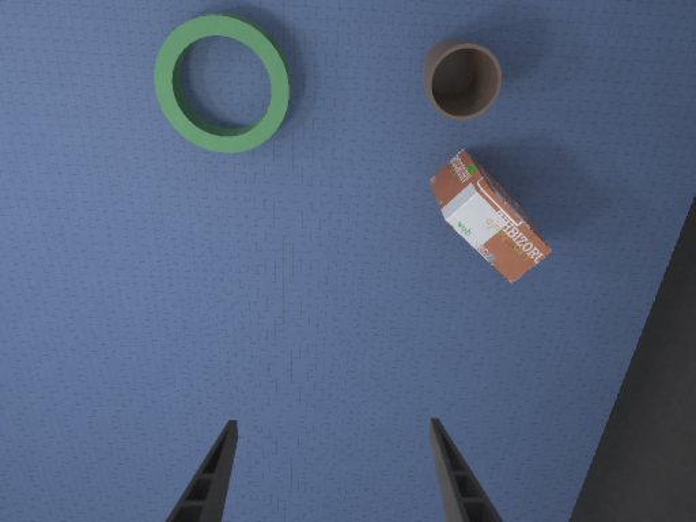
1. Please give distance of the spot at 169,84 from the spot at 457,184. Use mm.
236 millimetres
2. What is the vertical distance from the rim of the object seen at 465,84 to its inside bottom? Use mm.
55 millimetres
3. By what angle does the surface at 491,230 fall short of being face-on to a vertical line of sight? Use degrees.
0°
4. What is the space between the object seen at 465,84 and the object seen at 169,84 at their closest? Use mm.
103 millimetres
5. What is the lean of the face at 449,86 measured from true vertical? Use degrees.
89°
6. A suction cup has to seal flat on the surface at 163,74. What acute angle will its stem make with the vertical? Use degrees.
0°
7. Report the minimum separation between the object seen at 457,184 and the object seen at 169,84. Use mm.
138 millimetres
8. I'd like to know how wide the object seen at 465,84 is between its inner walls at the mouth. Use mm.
46 millimetres
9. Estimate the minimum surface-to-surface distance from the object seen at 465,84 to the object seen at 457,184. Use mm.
43 millimetres
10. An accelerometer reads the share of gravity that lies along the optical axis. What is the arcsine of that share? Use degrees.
61°
